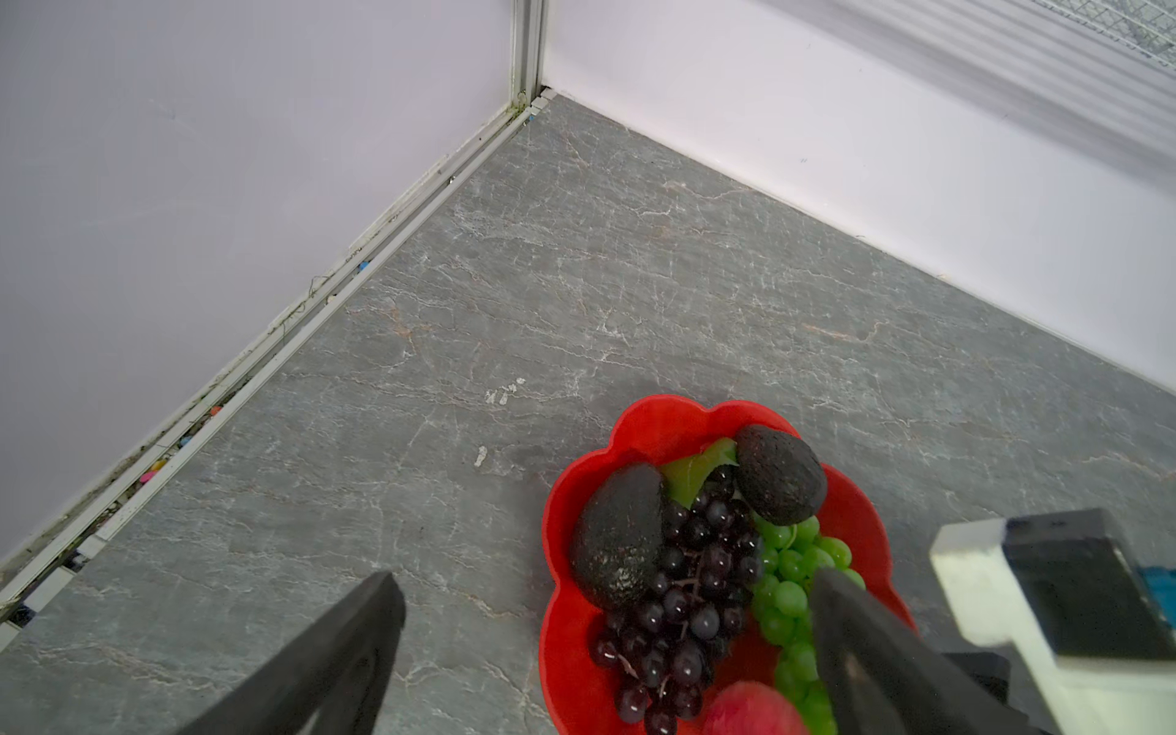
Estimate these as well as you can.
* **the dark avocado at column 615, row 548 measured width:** 5.3 cm
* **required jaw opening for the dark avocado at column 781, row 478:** 5.1 cm
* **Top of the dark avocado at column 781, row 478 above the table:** 9.9 cm
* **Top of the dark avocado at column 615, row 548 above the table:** 7.3 cm
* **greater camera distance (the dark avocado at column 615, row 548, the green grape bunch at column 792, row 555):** the green grape bunch
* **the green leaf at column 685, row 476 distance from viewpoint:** 28.3 cm
